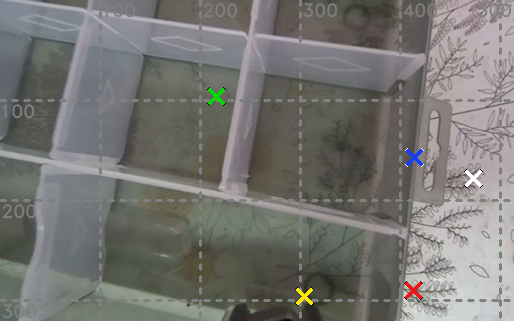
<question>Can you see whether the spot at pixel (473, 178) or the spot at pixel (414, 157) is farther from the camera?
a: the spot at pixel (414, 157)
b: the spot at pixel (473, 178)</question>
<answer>b</answer>
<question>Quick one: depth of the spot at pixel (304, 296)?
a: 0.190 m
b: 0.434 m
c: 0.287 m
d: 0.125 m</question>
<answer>a</answer>
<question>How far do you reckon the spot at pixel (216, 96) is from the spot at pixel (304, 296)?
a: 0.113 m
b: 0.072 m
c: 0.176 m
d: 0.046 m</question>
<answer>a</answer>
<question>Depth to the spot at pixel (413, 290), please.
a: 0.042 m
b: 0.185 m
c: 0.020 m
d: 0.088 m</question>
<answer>b</answer>
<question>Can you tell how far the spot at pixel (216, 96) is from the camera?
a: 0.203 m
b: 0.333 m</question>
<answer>a</answer>
